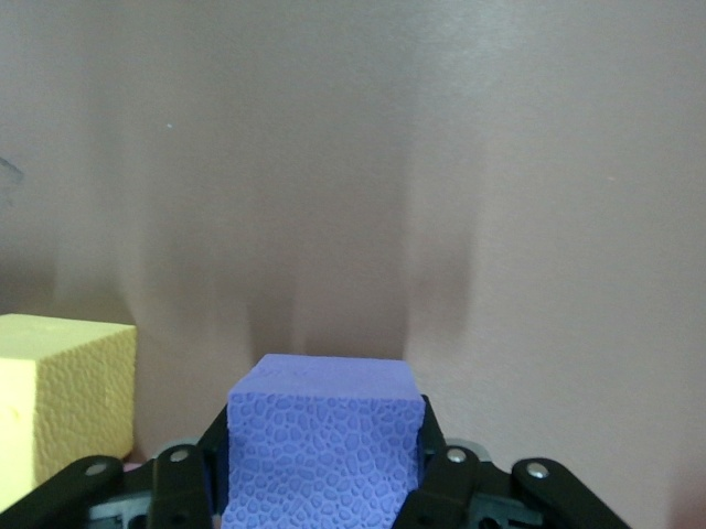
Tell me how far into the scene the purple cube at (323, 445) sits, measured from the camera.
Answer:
~12.8cm
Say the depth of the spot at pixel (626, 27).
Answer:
~17.8cm
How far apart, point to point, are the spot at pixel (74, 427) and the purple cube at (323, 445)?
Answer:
~10.2cm
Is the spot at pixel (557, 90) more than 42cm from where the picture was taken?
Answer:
no
